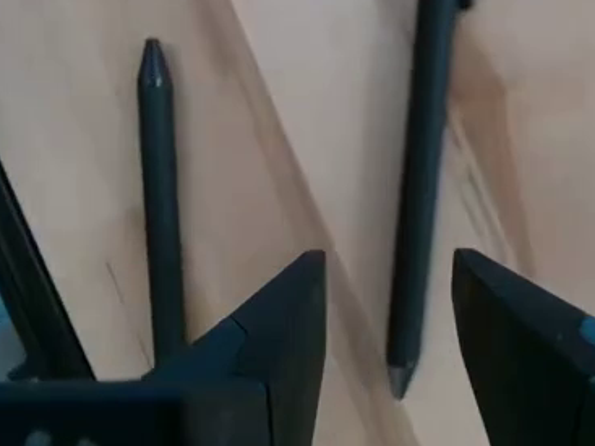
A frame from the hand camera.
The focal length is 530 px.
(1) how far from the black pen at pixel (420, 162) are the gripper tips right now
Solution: 3.2 cm
